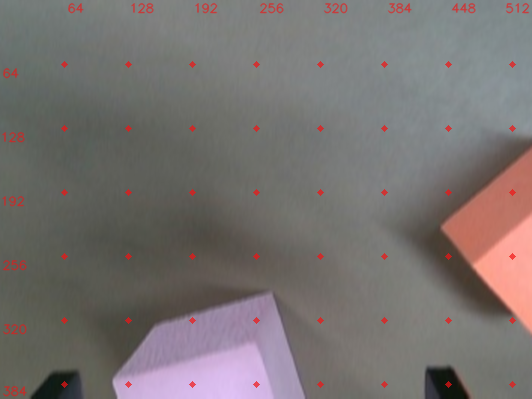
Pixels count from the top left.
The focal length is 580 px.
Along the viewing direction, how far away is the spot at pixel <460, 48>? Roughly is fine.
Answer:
251 mm.
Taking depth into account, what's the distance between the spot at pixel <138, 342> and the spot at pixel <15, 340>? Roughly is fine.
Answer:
62 mm.
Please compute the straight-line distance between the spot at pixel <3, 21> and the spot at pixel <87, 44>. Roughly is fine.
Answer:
40 mm.
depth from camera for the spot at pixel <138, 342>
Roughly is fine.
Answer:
289 mm.
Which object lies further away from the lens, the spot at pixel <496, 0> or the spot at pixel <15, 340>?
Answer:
The spot at pixel <15, 340>.
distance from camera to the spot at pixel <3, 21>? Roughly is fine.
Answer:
266 mm.
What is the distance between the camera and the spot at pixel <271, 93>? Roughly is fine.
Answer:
262 mm.
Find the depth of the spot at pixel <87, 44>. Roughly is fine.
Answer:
265 mm.
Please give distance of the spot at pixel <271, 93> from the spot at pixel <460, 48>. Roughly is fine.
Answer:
87 mm.
